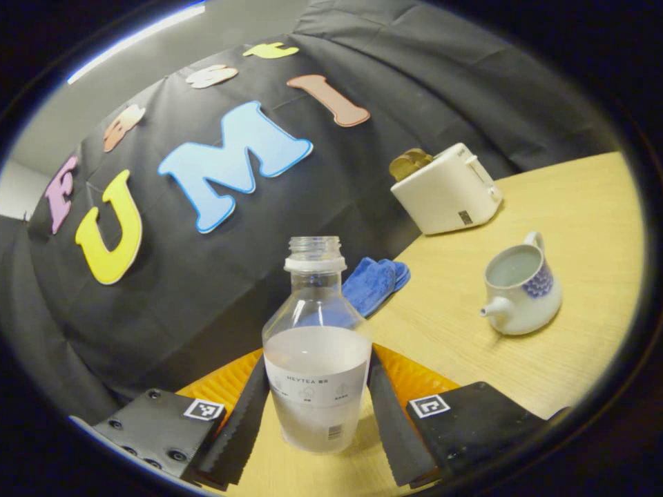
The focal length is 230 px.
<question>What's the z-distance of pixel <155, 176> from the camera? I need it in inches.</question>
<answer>18.3</answer>
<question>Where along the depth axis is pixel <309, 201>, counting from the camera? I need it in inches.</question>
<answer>21.3</answer>
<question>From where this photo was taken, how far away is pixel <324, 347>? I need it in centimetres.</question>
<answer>9.3</answer>
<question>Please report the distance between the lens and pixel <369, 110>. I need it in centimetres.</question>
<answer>57.5</answer>
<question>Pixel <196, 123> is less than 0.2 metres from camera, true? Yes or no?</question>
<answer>No.</answer>
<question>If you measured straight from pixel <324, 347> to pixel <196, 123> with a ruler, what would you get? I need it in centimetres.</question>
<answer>75.1</answer>
